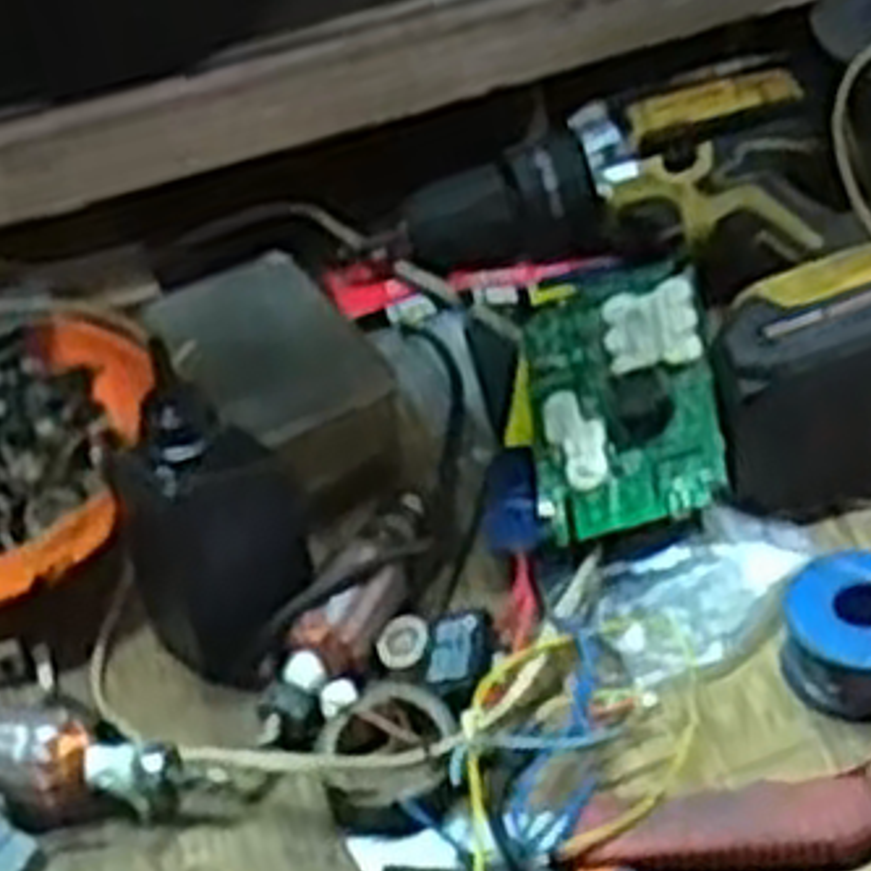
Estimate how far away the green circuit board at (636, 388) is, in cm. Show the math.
Opposite edges: (605, 274), (652, 529)
True size ≈ 9.7 cm
Apparent size = √((652 − 605)² + (529 − 274)²) = 259 px
Focal length ≈ 1900 px
Depth = focal length × true size / apparent size = 1900 × 9.7 / 259 = 71.2 cm
